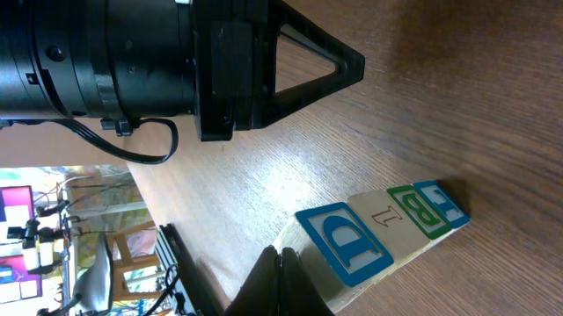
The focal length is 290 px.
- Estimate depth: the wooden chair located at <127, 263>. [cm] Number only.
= 164.1
